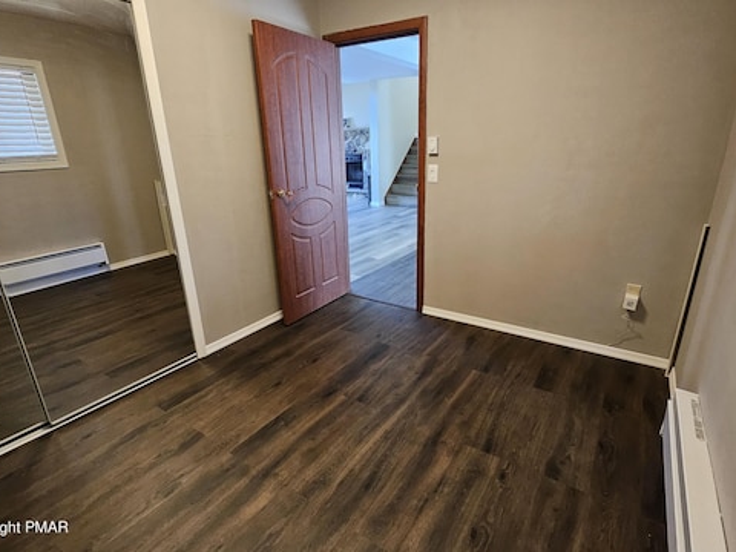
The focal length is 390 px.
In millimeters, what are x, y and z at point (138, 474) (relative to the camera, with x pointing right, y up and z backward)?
(-929, -813, -1657)

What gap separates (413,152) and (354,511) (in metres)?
7.91

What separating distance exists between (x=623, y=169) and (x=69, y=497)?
9.64 ft

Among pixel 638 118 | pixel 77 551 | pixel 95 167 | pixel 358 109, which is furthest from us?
pixel 358 109

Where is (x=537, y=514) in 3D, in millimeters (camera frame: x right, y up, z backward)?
(619, -866, -1368)

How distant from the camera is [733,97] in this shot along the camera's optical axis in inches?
66.7

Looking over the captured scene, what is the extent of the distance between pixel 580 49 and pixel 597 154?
55 cm

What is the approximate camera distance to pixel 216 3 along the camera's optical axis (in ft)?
7.33

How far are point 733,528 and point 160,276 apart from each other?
9.76 feet

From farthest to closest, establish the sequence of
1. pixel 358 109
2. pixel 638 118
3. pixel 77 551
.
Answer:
pixel 358 109, pixel 638 118, pixel 77 551

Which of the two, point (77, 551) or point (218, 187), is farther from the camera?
point (218, 187)

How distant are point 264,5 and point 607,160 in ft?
7.45

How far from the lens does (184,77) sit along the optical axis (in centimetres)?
216

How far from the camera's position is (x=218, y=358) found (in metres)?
2.52

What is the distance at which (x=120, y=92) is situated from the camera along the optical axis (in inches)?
88.0

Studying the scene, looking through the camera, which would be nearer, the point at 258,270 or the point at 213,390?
the point at 213,390

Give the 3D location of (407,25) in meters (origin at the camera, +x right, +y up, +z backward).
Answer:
(0.26, 1.60, -2.46)

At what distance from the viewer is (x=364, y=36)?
2.67 metres

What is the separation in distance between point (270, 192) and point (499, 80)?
158cm

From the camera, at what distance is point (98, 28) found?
2.13 metres

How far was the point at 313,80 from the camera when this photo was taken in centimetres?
271

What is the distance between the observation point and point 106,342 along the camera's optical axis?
8.59 ft

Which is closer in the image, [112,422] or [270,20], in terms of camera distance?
[112,422]
